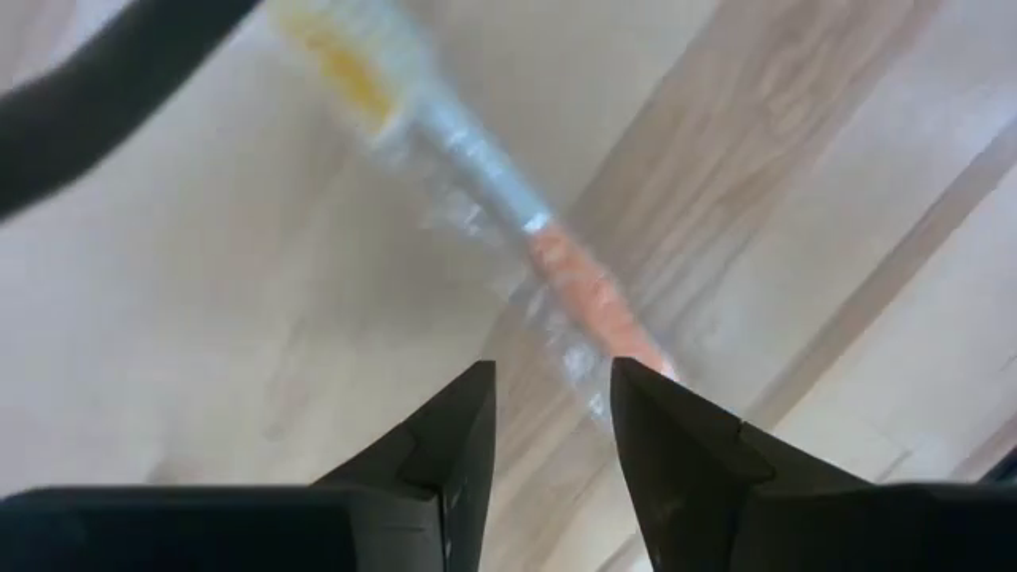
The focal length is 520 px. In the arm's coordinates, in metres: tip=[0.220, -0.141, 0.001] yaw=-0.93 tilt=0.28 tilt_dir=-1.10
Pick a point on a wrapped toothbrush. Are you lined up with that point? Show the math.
Wrapped toothbrush: at (525, 253)
Spot straight below the gripper: (535, 344)
Error right in the image ≈ -0.003 m
Error up in the image ≈ 0.023 m
Image right, in the arm's axes = (cos(yaw), sin(yaw)) = (cos(-0.93), sin(-0.93)) = (0.598, -0.802)
Image up, in the arm's axes = (-sin(yaw), cos(yaw)) = (0.802, 0.598)
Move = error right × image right + error up × image up = -0.003 × (0.598, -0.802) + 0.023 × (0.802, 0.598) = (0.017, 0.016) m
New position = tip + move = (0.220, -0.141) + (0.017, 0.016) = (0.237, -0.125) m
Length of the move = √(0.017² + 0.016²) = 0.023 m
Lined up (within 0.02 m)? 0.023 ≥ 0.02, so no
